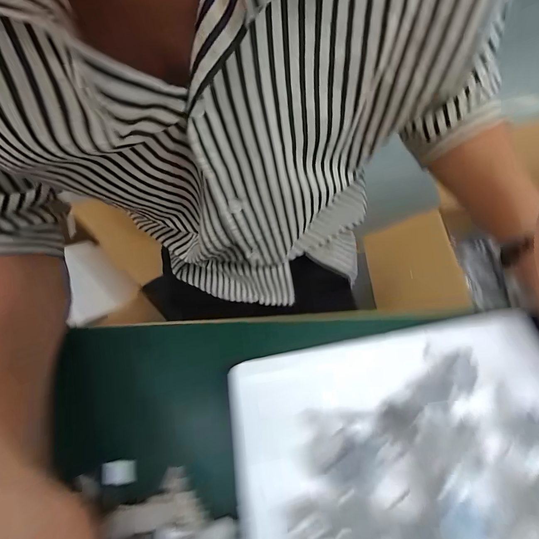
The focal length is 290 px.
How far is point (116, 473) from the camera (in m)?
0.23
